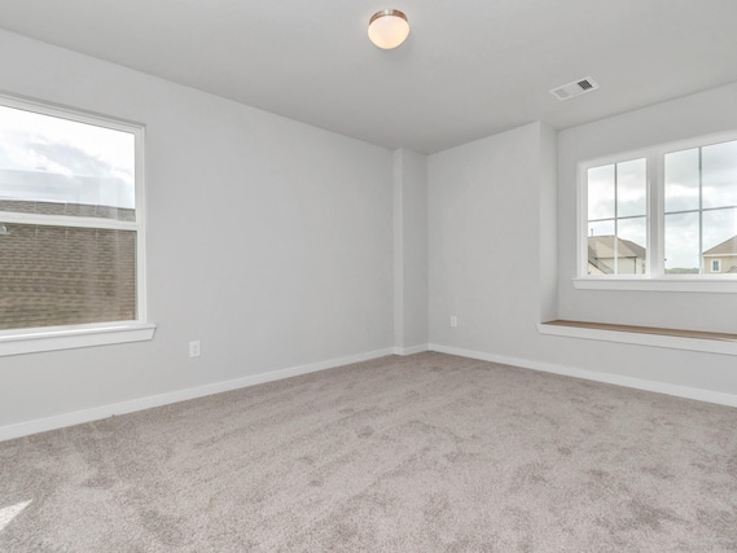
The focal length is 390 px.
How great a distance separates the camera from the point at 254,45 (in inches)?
98.1

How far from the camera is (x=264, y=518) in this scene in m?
1.56

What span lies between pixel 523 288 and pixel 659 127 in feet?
5.95

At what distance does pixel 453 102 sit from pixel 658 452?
288cm

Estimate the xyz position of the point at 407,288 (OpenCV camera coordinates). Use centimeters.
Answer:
(45, 14, 463)

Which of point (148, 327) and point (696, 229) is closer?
point (148, 327)

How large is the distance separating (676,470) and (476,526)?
119 cm

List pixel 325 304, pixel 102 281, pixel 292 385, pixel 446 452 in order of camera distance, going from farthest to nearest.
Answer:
pixel 325 304, pixel 292 385, pixel 102 281, pixel 446 452

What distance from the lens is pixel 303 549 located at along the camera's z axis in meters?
1.39

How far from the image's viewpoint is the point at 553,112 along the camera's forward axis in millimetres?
3660

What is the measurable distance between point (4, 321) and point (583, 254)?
4.81 meters

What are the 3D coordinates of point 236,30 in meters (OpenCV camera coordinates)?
(-0.81, -1.50, 2.33)

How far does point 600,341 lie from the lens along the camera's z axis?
354cm

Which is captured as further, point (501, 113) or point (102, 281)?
point (501, 113)

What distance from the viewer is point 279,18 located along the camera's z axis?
87.9 inches

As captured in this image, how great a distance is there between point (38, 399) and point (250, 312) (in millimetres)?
1525

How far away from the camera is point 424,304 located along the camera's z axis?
15.9 feet

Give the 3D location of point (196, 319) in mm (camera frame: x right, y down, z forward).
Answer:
(-1381, 342, 3039)

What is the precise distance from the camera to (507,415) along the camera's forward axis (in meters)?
2.70

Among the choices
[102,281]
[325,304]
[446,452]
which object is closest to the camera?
[446,452]

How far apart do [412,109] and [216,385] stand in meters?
2.94

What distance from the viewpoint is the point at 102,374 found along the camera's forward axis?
2.60 meters

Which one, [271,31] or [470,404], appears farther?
[470,404]
